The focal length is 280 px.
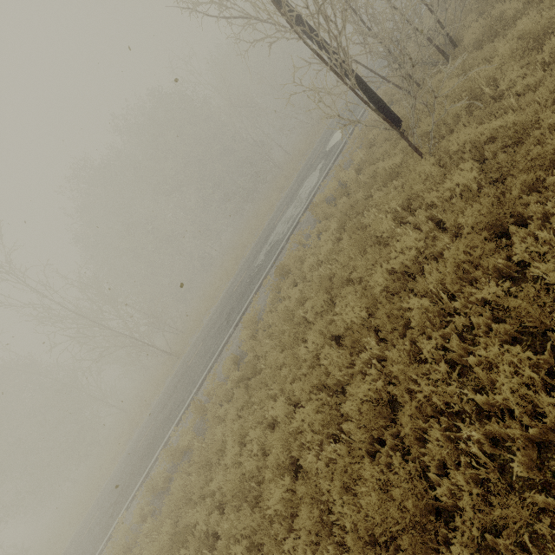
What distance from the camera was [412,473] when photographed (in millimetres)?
3576

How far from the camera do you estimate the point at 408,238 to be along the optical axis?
535 centimetres

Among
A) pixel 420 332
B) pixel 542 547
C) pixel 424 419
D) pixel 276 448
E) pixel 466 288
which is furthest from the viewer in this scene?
pixel 276 448

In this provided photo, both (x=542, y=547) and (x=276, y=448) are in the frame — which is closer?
(x=542, y=547)

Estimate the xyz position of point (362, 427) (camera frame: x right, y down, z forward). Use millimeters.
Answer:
(1278, 2251, 4152)

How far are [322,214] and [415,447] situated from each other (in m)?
8.67

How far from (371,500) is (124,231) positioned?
29.9 metres

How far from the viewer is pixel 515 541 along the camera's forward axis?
261 cm

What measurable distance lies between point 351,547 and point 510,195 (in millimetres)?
5329

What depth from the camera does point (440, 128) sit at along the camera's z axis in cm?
734

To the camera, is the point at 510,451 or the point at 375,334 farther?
the point at 375,334

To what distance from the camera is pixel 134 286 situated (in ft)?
111

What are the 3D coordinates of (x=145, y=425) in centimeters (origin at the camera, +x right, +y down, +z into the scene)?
(-811, 907, 1702)

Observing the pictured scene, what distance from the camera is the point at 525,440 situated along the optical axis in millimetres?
2777

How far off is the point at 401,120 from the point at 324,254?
4.86m

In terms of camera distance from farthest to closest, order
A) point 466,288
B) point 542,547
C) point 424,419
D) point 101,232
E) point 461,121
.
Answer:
1. point 101,232
2. point 461,121
3. point 466,288
4. point 424,419
5. point 542,547

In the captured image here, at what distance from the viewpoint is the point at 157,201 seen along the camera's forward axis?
31531 millimetres

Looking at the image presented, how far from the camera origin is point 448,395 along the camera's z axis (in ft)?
11.9

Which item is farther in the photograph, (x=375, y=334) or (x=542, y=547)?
(x=375, y=334)

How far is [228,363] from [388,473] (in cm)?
753

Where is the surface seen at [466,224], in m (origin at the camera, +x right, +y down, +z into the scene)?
(3.18, -0.90, 4.66)

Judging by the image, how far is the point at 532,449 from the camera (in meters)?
2.79

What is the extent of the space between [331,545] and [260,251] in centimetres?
1408
